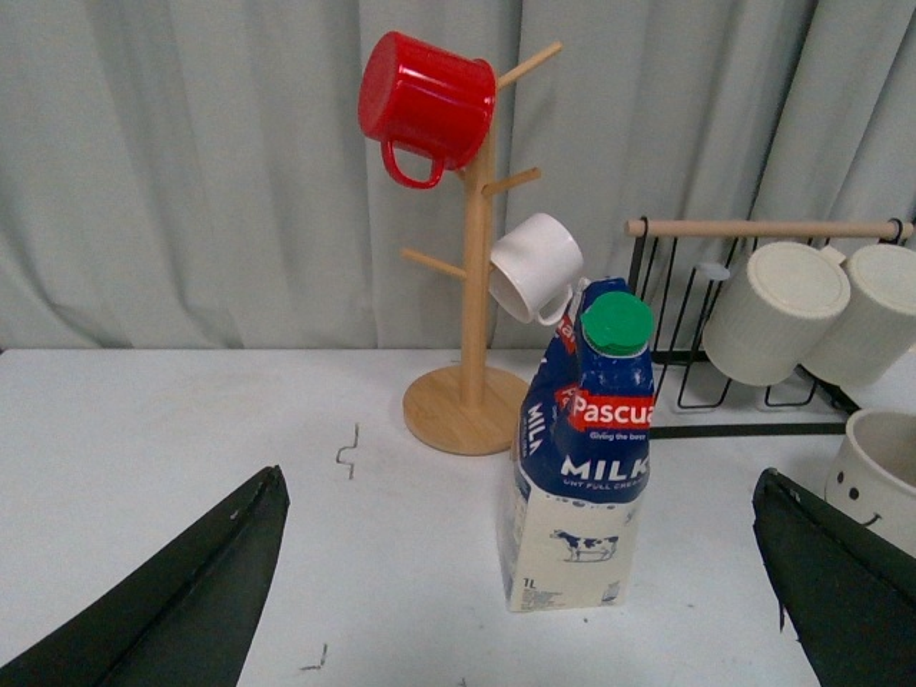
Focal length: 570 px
### How far is the cup from me, looking through this camera?
[A] 171 mm [B] 85 mm [C] 345 mm
C

### lateral/vertical alignment correction for the cup
[A] left: 245 mm; down: 167 mm [B] right: 245 mm; up: 167 mm [C] right: 245 mm; down: 167 mm [D] left: 245 mm; up: 167 mm
C

### How far across, left or right, is the milk from the jaws?
[A] left: 50 mm [B] right: 50 mm
B

### How far forward along the gripper's axis does the milk sit relative to the gripper's fingertips?
[A] 310 mm [B] 472 mm [C] 134 mm [D] 204 mm
C

